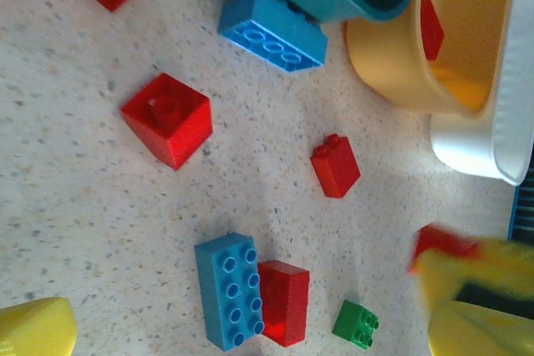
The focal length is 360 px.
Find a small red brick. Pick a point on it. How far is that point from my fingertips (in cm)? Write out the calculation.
Where the fingertips would meet: pixel (250, 318), depth ≈ 9.3 cm
Small red brick: pixel (335, 165), depth ≈ 27.1 cm
Ahead = object depth − fingertip depth = 27.1 − 9.3 = 17.8 cm
Right of the fingertips ≈ 6.7 cm
Down from the fingertips ≈ -5.0 cm
Total distance = √(ahead² + right² + down²) = √(17.8² + 6.7² + (-5.0)²) = 19.7 cm
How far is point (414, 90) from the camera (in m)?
0.28
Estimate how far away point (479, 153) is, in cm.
35.0
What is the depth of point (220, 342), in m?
0.21
